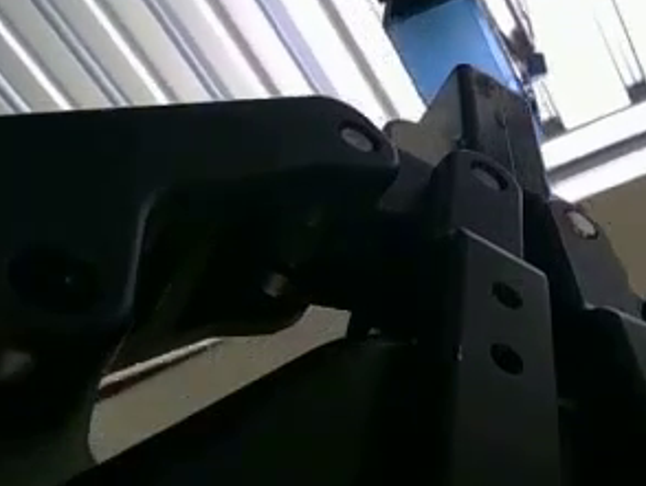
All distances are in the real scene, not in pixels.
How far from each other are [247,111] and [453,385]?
0.045 m

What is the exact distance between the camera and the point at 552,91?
0.344 metres

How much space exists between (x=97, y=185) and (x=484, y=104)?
74 mm

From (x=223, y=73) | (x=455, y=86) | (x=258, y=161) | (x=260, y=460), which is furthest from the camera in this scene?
(x=223, y=73)

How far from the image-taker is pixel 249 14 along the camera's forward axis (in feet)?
1.122

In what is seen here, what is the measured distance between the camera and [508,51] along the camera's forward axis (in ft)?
0.595

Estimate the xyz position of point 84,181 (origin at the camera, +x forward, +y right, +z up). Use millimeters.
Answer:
(85, -22, 6)

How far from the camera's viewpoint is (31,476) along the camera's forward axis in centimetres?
7.5

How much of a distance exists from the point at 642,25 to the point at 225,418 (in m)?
0.295

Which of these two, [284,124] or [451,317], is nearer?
[451,317]

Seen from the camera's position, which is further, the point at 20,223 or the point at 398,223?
the point at 398,223

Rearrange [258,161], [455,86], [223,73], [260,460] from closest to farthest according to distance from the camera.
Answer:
[260,460]
[258,161]
[455,86]
[223,73]

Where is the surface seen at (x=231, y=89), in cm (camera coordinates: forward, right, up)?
(36.4, -3.7, 6.4)

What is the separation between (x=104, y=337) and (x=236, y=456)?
1.4cm

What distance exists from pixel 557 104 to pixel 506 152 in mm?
232

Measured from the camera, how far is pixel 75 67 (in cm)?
36.6

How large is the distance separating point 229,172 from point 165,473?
1.39 inches

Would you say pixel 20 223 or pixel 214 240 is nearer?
pixel 20 223

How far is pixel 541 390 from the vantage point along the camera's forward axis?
0.266 feet

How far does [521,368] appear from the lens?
0.083 meters

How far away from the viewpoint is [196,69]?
36.1 cm

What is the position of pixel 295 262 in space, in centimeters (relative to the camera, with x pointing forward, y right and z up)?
(10.8, -0.3, -0.2)

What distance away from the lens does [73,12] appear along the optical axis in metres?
0.351
